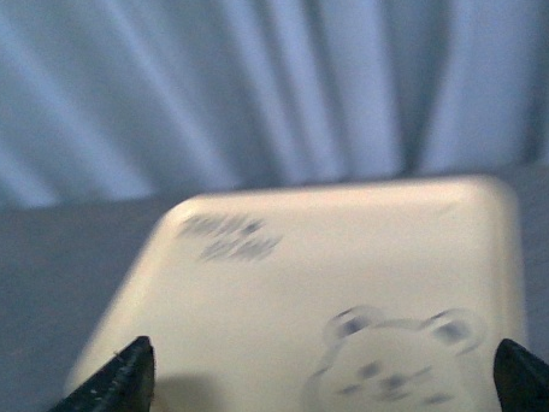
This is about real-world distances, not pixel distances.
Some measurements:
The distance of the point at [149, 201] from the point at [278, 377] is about 11.5 inches.
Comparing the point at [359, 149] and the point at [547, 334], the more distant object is the point at [359, 149].
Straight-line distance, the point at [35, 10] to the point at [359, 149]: 11.6 inches.
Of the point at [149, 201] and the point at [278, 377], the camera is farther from the point at [149, 201].
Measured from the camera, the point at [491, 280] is 12.3 inches away.
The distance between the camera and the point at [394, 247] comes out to 14.4 inches.
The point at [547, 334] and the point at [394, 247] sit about 4.8 inches from each other.
